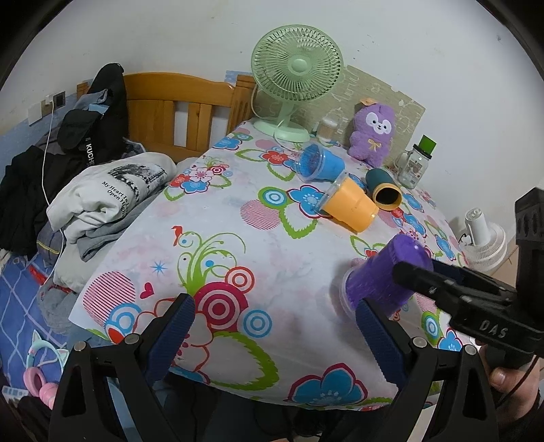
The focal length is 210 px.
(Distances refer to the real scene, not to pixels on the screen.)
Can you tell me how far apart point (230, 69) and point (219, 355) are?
2.507 feet

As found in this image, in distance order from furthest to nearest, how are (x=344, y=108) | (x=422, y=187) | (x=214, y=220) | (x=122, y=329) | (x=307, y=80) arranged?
(x=422, y=187) > (x=344, y=108) > (x=307, y=80) > (x=214, y=220) > (x=122, y=329)

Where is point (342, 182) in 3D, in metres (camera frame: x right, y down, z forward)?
(0.098, -0.077, 0.279)

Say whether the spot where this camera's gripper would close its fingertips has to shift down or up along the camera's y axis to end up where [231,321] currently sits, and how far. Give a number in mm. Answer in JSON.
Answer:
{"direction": "down", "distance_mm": 42}

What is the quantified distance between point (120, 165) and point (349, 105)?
2.334ft

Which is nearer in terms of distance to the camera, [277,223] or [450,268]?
[450,268]

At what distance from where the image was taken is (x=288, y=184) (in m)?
0.361

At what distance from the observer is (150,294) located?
0.169 metres

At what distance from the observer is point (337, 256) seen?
26.9 centimetres

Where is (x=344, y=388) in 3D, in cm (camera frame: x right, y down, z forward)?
(6.6, 14.2, 14.9)

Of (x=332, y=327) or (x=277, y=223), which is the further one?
(x=277, y=223)

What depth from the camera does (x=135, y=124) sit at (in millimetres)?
651

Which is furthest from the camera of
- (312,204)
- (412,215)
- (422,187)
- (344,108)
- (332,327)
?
(422,187)

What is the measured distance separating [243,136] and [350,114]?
1.256 ft

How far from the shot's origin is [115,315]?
0.463ft

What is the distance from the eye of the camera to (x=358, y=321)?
0.108m

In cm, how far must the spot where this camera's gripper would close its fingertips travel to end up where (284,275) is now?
9.7

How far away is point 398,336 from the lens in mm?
71

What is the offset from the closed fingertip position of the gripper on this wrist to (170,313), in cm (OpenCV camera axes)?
(-5.0, 0.2, -4.3)

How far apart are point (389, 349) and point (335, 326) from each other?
135 mm

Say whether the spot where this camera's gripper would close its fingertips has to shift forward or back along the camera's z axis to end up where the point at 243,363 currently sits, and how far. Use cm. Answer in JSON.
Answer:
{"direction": "forward", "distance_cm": 2.1}

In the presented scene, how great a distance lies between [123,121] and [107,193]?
54.8 centimetres

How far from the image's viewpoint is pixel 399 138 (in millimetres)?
592

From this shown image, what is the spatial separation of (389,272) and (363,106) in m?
0.609

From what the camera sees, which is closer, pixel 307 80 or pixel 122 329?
pixel 122 329

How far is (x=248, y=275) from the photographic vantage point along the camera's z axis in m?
0.215

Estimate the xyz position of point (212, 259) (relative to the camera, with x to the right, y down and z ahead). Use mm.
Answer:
(-65, 24, 216)
